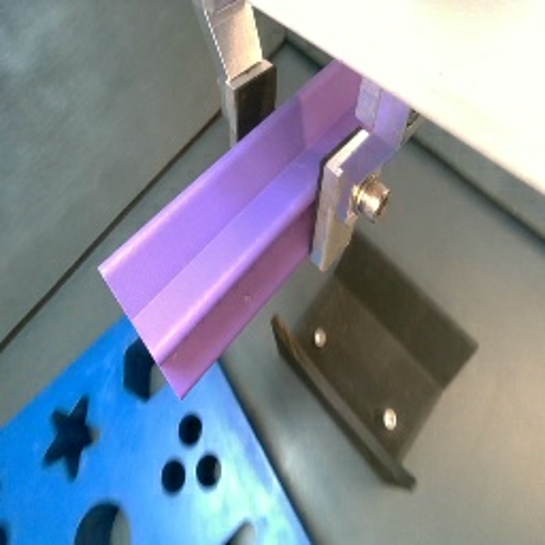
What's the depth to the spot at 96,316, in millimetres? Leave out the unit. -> 342
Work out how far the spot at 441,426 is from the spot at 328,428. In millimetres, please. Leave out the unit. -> 92
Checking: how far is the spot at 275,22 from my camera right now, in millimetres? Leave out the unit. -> 409
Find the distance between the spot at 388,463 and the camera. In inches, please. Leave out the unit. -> 8.4
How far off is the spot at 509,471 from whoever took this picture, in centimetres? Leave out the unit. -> 25.8
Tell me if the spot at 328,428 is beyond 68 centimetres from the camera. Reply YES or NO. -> NO.
